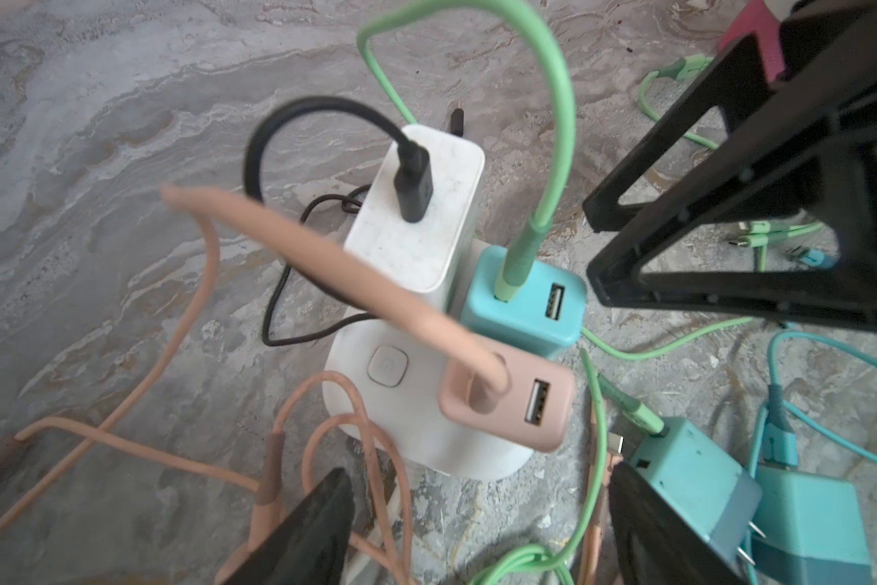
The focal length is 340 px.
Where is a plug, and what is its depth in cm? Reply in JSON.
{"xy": [535, 322], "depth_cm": 11.4}
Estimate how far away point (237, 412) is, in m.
0.161
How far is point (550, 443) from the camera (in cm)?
10.2
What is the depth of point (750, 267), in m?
0.227
